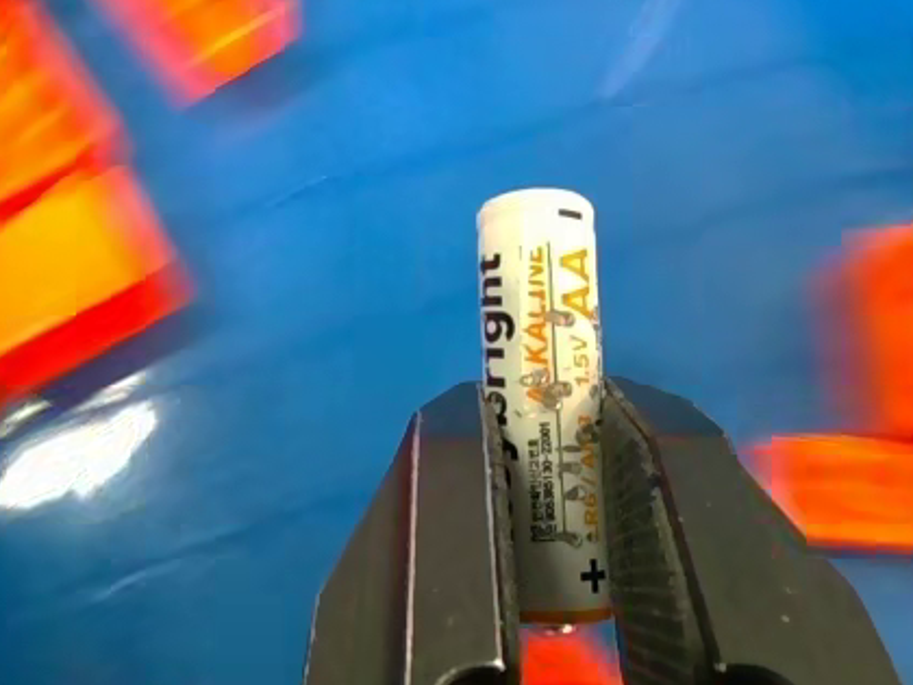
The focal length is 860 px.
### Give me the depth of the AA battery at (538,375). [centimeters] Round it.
9 centimeters

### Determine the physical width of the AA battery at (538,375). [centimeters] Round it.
1 centimeter

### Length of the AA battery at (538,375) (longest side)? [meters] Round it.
0.05 meters

